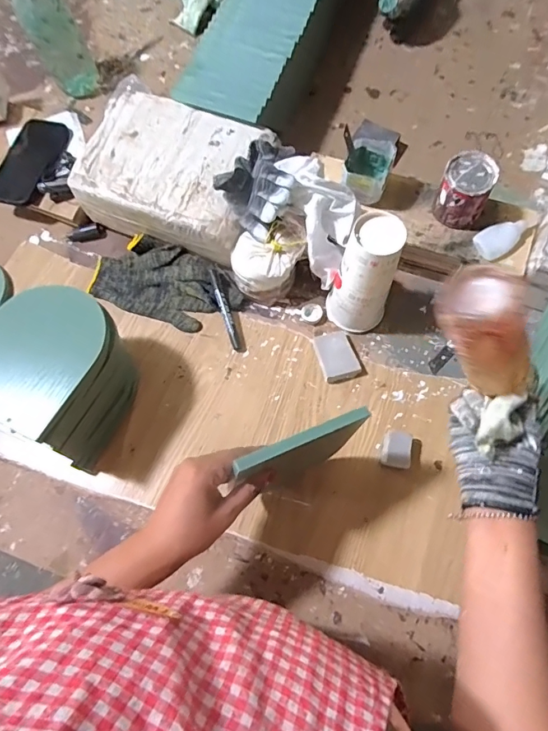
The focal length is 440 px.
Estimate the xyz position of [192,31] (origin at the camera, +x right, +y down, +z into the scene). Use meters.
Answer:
(-0.156, -0.639, 0.866)

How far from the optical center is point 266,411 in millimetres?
616

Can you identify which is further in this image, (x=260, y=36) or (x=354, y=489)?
(x=260, y=36)

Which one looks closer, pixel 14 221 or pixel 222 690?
pixel 222 690

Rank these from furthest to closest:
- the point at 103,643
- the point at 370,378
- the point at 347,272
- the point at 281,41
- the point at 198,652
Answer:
1. the point at 281,41
2. the point at 370,378
3. the point at 347,272
4. the point at 198,652
5. the point at 103,643

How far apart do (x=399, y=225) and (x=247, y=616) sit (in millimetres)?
437

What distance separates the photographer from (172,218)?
0.635m

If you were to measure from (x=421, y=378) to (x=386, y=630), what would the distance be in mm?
324

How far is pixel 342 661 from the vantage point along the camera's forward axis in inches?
9.53

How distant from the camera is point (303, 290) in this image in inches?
27.07

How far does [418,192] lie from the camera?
0.649m

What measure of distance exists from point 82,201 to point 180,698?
2.266ft

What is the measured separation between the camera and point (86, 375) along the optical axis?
503mm

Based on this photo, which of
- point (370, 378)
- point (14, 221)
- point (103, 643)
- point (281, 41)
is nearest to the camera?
point (103, 643)

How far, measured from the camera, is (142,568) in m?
0.391

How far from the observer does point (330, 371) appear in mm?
621

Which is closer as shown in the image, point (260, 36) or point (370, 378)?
point (370, 378)

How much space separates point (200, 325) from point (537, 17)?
85.0 centimetres

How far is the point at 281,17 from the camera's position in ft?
2.334

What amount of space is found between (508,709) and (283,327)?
1.618ft

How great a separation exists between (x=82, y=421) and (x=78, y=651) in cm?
38.4

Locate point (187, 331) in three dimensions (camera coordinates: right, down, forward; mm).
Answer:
(-128, -50, 667)

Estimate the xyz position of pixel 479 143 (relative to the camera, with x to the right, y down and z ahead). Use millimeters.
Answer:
(352, -378, 755)
